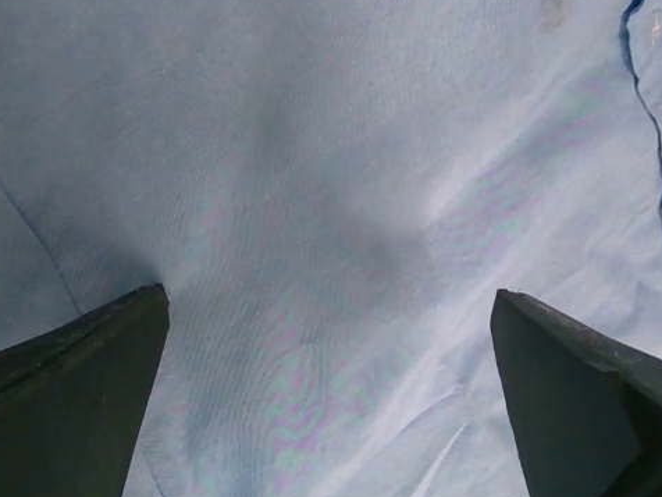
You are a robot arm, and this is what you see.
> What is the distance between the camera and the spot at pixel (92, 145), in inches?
Somewhere near 5.3 in.
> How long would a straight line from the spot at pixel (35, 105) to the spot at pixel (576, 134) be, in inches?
They're about 6.7 in apart.
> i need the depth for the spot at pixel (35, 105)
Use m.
Approximately 0.128 m.
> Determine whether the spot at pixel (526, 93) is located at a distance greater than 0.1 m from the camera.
yes
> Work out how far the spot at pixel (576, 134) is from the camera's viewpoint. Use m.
The depth is 0.208 m.
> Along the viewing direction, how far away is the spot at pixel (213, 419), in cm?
Its depth is about 16.6 cm.
